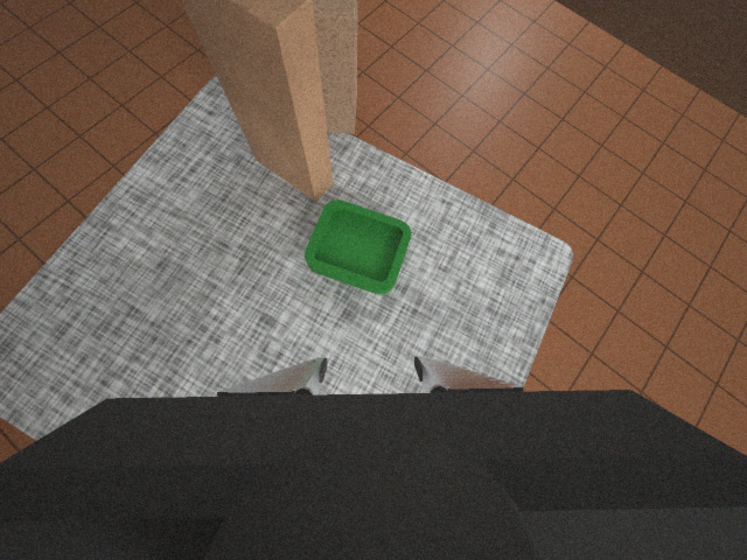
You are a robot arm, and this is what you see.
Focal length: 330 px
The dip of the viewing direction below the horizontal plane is 74 deg.
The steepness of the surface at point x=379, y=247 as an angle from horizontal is 0 deg.
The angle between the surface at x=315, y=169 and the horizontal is 90 deg.
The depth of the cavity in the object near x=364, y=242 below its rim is 0.8 cm.
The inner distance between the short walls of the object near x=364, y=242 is 7.3 cm.
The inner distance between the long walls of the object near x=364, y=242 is 5.8 cm.
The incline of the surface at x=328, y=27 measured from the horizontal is 90 deg.
